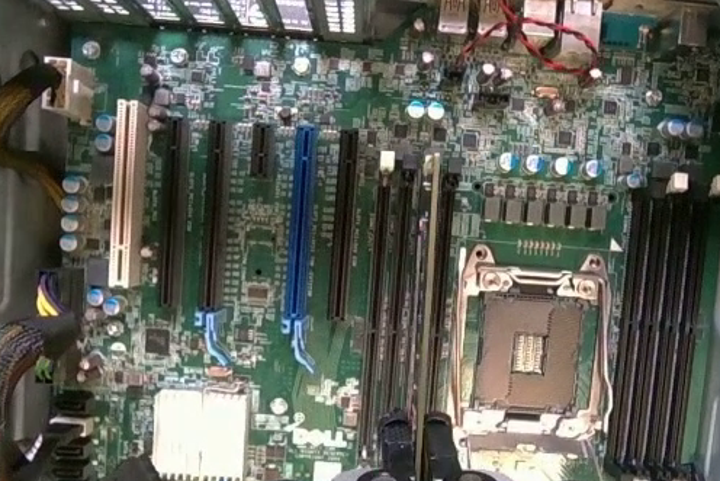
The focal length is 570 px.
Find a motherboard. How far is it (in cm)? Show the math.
Pixel: (322, 237)
Endpoints: (81, 292), (716, 264)
Size in pixels = √((716 - 81)² + (292 - 264)²) = 636 px
True size ≈ 31.2 cm
Distance from the camera = focal length × true size / size in pixels = 570 × 31.2 / 636 = 28.0 cm
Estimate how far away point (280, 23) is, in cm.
25.7
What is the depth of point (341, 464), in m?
0.285
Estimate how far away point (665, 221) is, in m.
0.275
